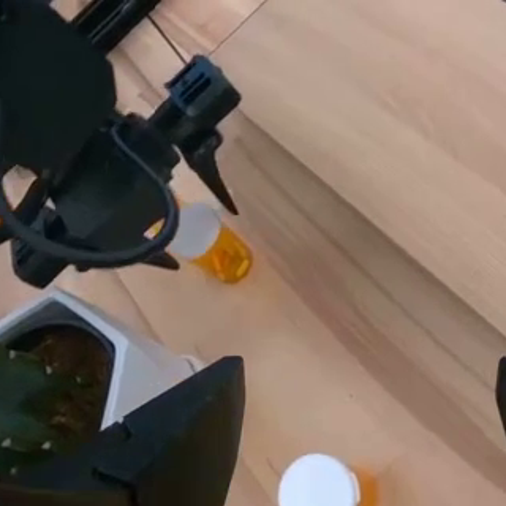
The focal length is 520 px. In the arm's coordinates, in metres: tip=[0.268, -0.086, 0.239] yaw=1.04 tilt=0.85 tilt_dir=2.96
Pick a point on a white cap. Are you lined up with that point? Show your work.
White cap: at (320, 487)
Where the gripper would land if lowered vertically: (487, 472)
Error right in the image ≈ -0.085 m
Error up in the image ≈ -0.012 m
Image right, in the arm's axes = (cos(yaw), sin(yaw)) = (cos(1.04), sin(1.04)) = (0.506, 0.862)
Image up, in the arm's axes = (-sin(yaw), cos(yaw)) = (-0.862, 0.506)
Move = error right × image right + error up × image up = -0.085 × (0.506, 0.862) + (-0.012) × (-0.862, 0.506) = (-0.033, -0.079) m
New position = tip + move = (0.268, -0.086) + (-0.033, -0.079) = (0.235, -0.165) m
Distance to move = √((-0.033)² + (-0.079)²) = 0.086 m
Lined up (within 0.02 m)? 0.086 ≥ 0.02, so no
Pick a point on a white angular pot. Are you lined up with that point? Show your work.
White angular pot: at (151, 369)
Where the gripper would land if lowered vertically: (487, 472)
Error right in the image ≈ -0.172 m
Error up in the image ≈ 0.052 m
Image right, in the arm's axes = (cos(yaw), sin(yaw)) = (cos(1.04), sin(1.04)) = (0.506, 0.862)
Image up, in the arm's axes = (-sin(yaw), cos(yaw)) = (-0.862, 0.506)
Move = error right × image right + error up × image up = -0.172 × (0.506, 0.862) + 0.052 × (-0.862, 0.506) = (-0.132, -0.122) m
New position = tip + move = (0.268, -0.086) + (-0.132, -0.122) = (0.136, -0.208) m
Distance to move = √((-0.132)² + (-0.122)²) = 0.180 m
Lined up (within 0.02 m)? 0.180 ≥ 0.02, so no
